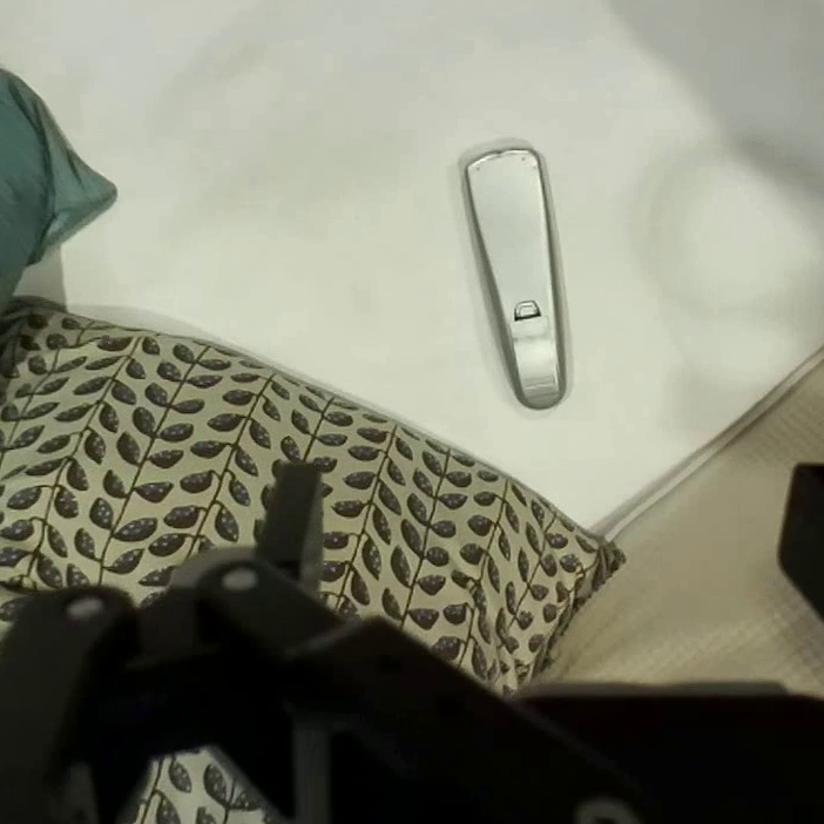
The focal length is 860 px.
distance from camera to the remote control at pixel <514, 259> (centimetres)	54.1
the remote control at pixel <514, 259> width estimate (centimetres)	4.5
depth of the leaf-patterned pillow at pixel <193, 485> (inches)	19.4
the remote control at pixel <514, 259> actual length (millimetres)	167
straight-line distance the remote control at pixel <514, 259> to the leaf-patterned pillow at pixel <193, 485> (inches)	9.5
